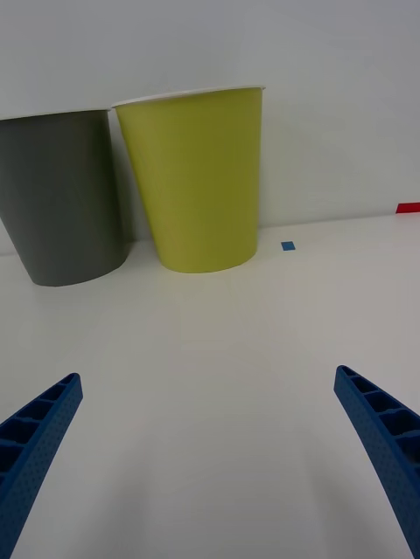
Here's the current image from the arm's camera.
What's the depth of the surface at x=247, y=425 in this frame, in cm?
24.6
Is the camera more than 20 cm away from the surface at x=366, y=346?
Yes
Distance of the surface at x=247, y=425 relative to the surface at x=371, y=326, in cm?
17.0
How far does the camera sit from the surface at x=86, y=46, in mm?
513
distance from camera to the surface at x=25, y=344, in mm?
373
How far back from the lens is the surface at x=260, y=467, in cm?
21.6
